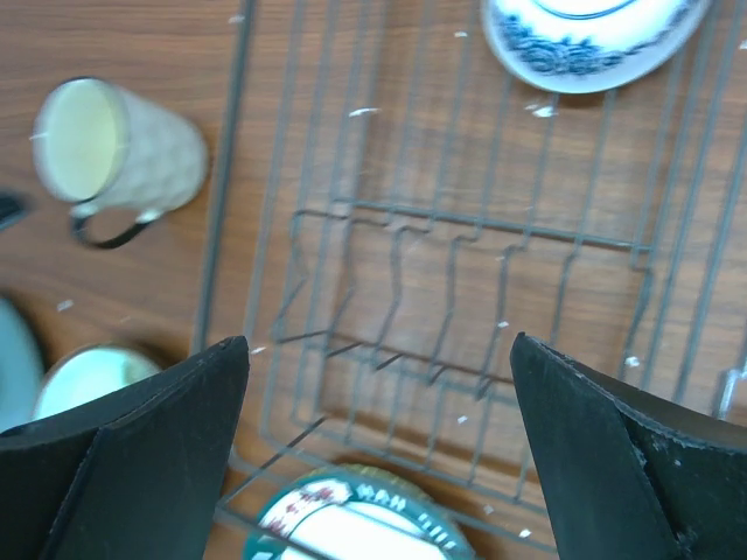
- As seen in the frame, on which horizontal side of the fingertips is the small blue-white patterned bowl located at [584, 41]?
- Right.
- What horizontal direction, left or right, takes the rack located at [467, 303] to the small blue-white patterned bowl located at [584, 41] in this picture?
- Right.
- is the small blue-white patterned bowl located at [584, 41] down or up from the rack located at [467, 303] in the photo? one word answer
- Up.
- Is it true that advancing the gripper 10 centimetres would make its fingertips overshoot the small blue-white patterned bowl located at [584, 41]?
- No.
